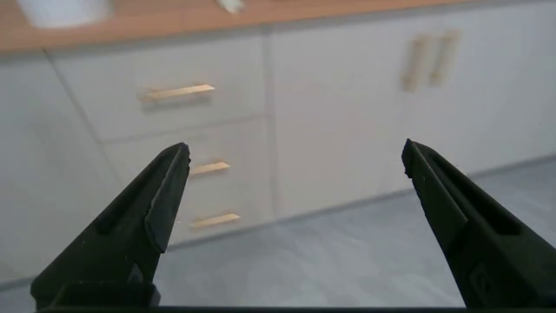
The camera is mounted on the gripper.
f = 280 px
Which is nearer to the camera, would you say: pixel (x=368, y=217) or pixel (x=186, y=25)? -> pixel (x=186, y=25)
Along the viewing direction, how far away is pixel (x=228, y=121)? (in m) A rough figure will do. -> 0.68
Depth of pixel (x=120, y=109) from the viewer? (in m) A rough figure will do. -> 0.58
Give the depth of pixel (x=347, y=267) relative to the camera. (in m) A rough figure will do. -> 0.99
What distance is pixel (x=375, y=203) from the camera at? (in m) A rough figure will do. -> 1.16
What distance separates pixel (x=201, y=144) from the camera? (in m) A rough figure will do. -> 0.70
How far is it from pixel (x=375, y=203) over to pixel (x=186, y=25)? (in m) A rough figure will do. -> 0.97
